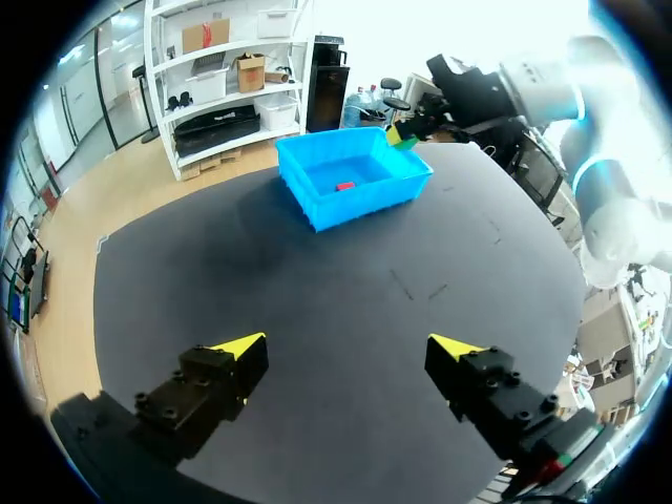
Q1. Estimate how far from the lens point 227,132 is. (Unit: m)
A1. 1.311

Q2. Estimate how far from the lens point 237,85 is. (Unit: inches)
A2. 42.2

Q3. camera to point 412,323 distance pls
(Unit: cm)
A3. 26.7

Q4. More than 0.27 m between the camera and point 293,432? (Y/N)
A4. N.

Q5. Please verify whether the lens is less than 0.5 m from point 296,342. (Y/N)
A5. Y.

